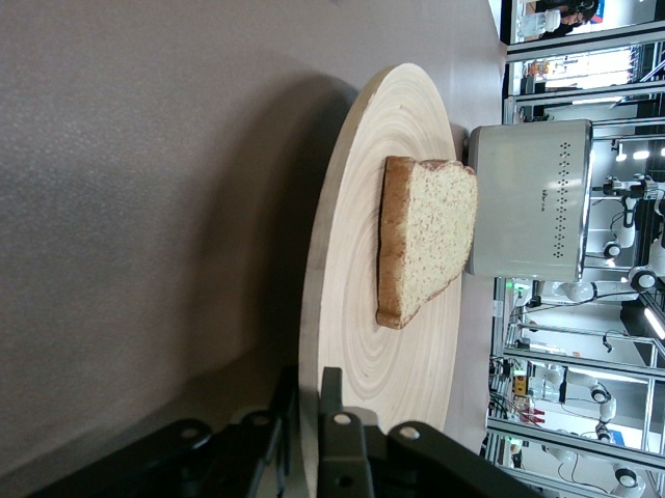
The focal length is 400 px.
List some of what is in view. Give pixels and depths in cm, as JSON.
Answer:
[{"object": "toast", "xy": [421, 239], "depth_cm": 28.3}]

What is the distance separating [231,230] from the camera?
16.2 cm

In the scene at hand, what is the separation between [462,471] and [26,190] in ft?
0.406

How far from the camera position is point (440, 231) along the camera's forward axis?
1.021 ft

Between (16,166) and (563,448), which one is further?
(563,448)

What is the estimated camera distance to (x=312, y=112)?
0.214 metres

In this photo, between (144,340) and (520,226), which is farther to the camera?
(520,226)

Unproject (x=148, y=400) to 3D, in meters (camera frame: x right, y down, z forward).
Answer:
(-0.061, 0.048, 0.130)

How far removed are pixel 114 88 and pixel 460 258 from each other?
306 mm

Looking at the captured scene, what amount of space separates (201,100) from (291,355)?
128 millimetres

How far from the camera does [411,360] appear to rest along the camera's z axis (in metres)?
0.343

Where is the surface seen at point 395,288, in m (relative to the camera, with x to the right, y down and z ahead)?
(0.039, 0.023, 0.266)

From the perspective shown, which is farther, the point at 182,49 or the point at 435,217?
the point at 435,217

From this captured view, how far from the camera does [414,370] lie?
344 millimetres

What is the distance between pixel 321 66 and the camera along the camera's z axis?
0.221 m

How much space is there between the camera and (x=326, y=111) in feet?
0.751

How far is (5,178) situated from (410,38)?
35.7cm

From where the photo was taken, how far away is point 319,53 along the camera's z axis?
0.218 metres
